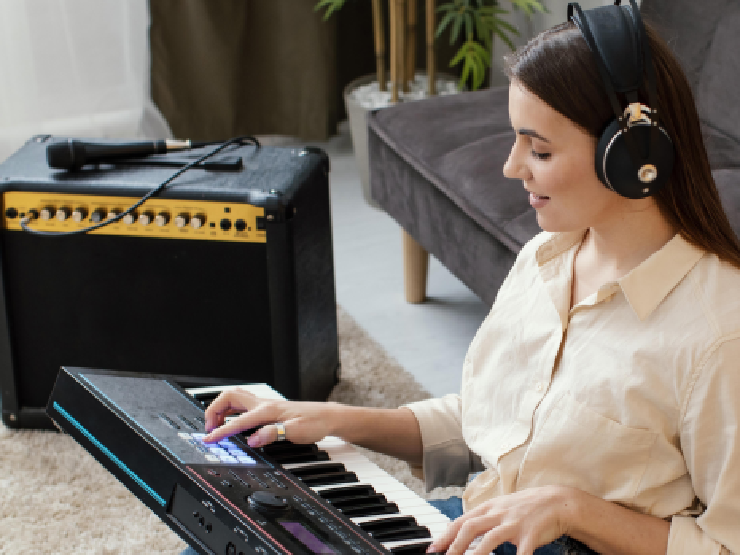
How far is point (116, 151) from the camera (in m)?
2.10
